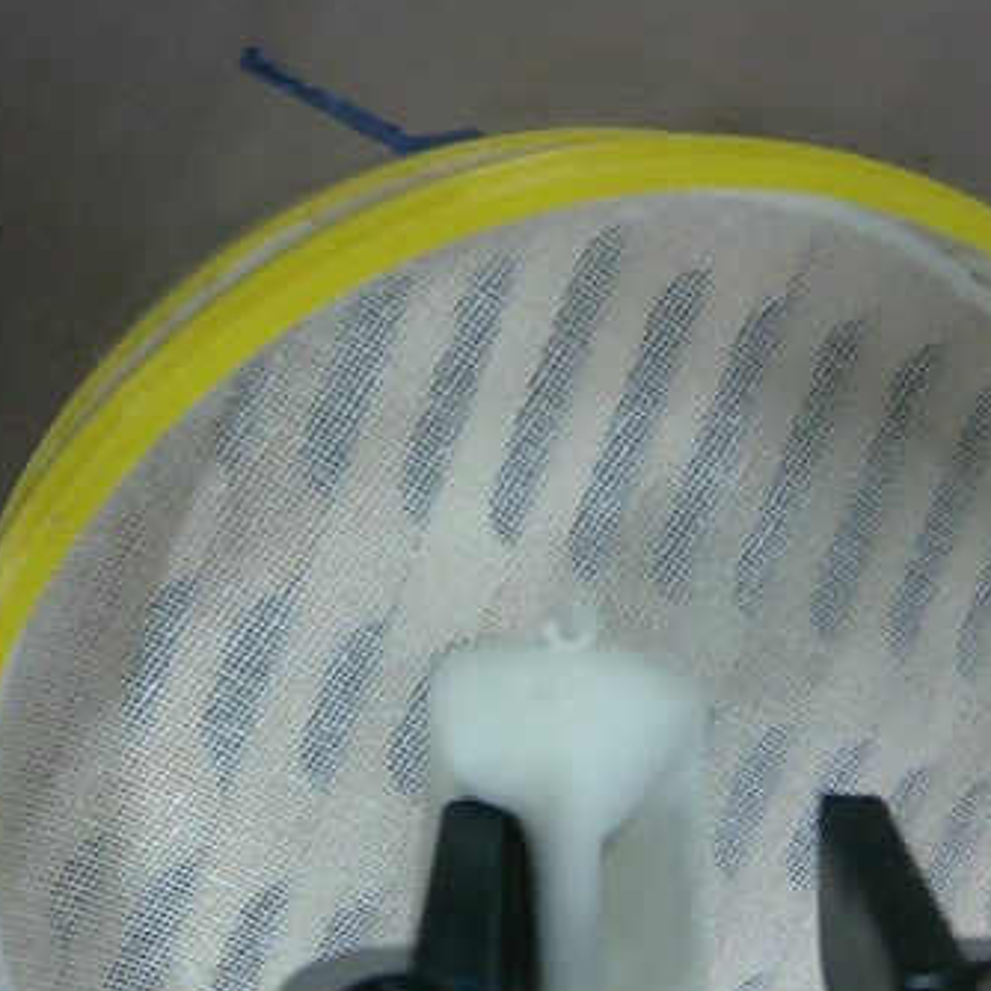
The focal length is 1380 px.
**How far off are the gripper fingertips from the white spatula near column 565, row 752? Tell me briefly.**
Around 2.0 centimeters to the white spatula near column 565, row 752.

